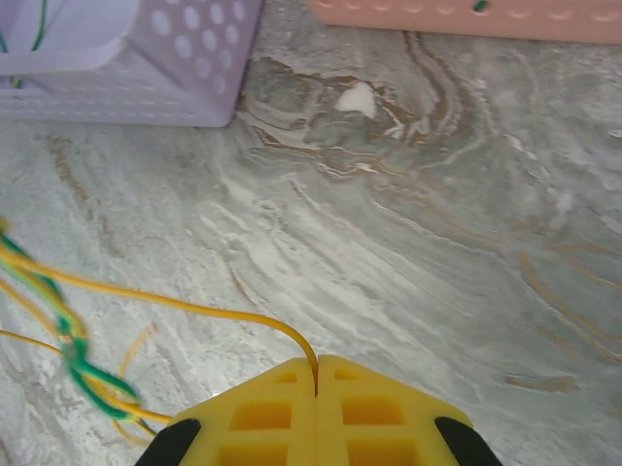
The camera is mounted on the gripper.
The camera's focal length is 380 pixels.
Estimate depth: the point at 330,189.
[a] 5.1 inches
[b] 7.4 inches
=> b
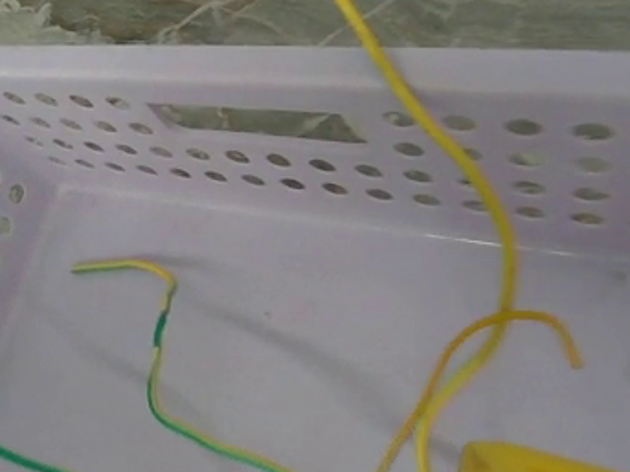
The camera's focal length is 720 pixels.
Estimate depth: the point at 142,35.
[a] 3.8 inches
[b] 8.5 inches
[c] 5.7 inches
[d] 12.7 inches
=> d
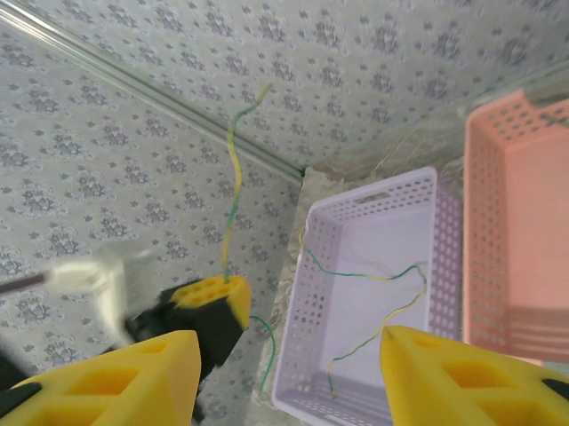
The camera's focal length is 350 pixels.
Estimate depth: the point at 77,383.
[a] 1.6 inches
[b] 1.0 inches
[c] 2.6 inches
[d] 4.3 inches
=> c
